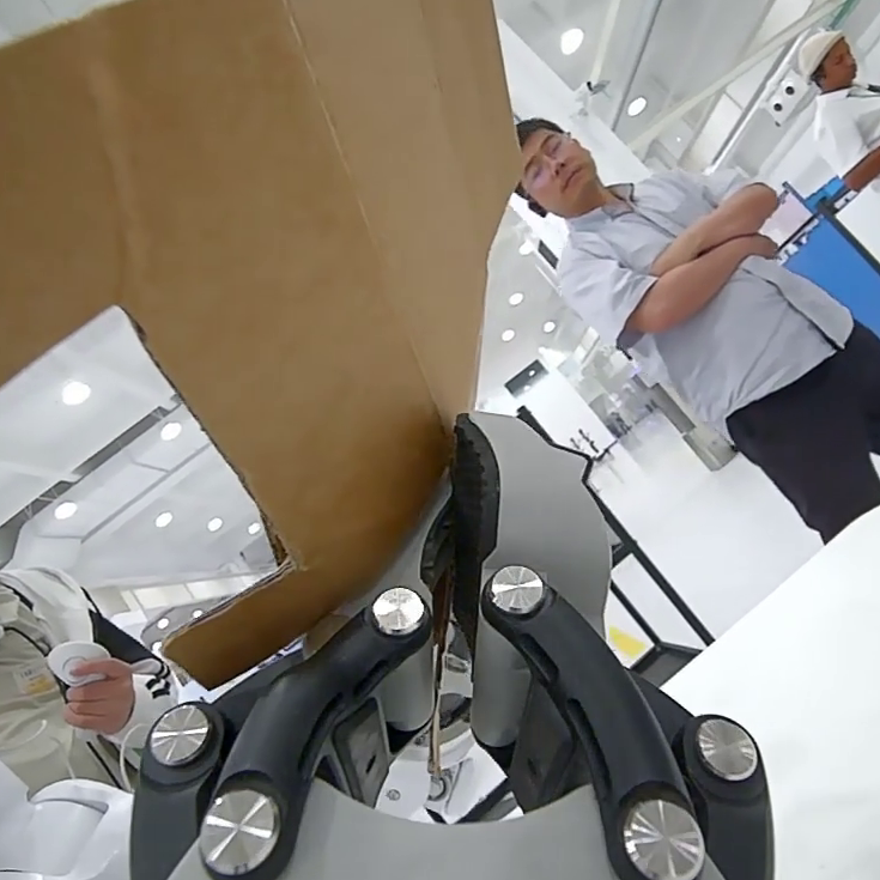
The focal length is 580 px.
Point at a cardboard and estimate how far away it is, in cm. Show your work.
Location: (272, 158)
Endpoints: (75, 22), (308, 628)
Apparent span = √((308 - 75)² + (628 - 22)²) = 649 px
Real span ≈ 8.8 cm
Distance from the camera = focal length · real span / apparent span = 580 · 8.8 / 649 = 7.9 cm
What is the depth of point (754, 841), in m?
0.06
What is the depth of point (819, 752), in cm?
35.9
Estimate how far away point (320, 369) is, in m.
0.09
